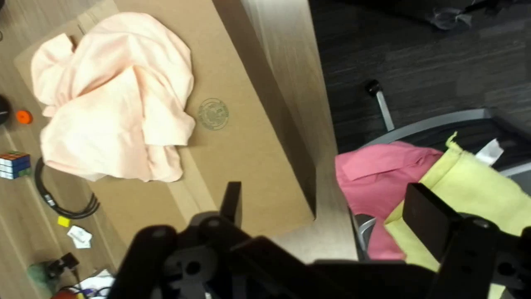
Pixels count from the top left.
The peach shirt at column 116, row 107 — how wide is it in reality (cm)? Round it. about 26 cm
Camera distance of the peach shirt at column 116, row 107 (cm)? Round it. about 44 cm
